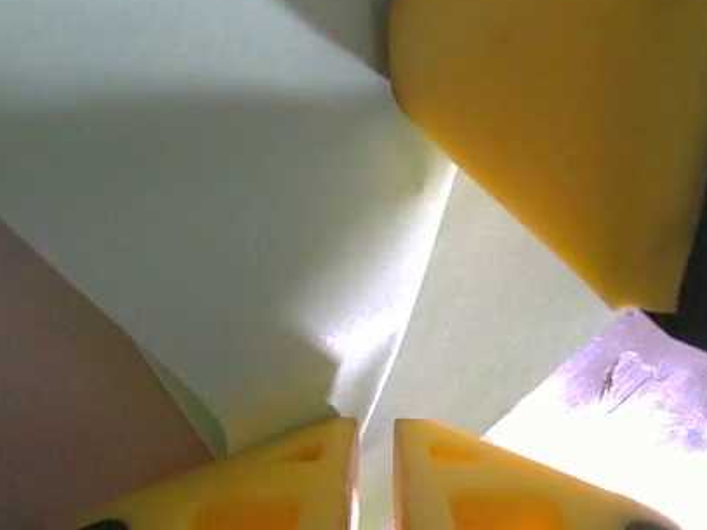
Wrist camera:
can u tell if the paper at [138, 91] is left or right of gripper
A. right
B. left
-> B
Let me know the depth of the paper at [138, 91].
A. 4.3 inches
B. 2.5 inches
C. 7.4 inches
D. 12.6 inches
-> B
